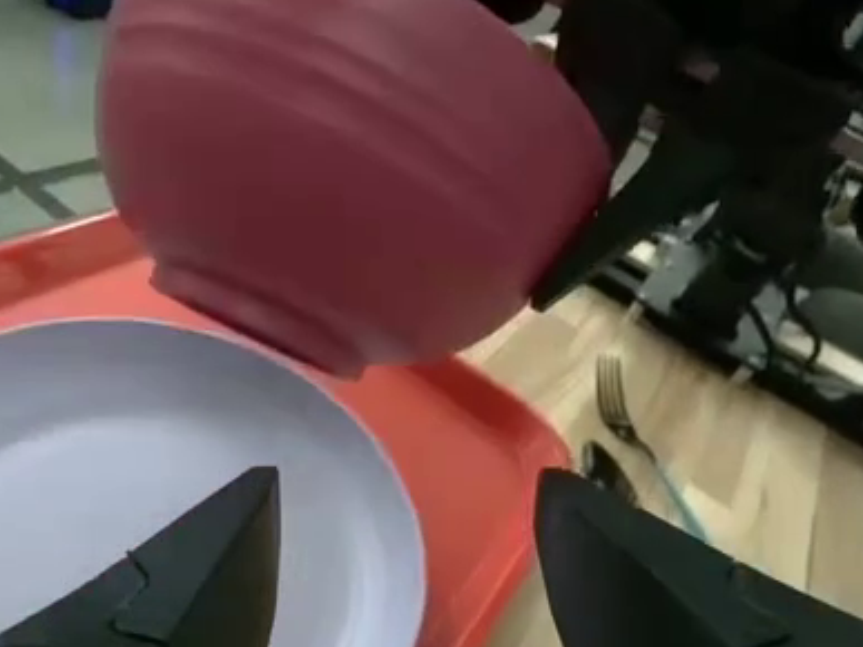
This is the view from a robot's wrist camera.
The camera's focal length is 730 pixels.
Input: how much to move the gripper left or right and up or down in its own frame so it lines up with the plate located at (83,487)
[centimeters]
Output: left: 14.0 centimeters; down: 11.0 centimeters
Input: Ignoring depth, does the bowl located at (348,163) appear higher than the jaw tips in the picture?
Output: yes
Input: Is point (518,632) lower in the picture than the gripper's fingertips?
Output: yes
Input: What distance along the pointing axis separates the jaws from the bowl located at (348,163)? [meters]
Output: 0.060 meters
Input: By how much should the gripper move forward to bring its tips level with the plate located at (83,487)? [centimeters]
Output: 21.1 centimeters
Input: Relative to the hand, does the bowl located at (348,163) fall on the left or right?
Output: left
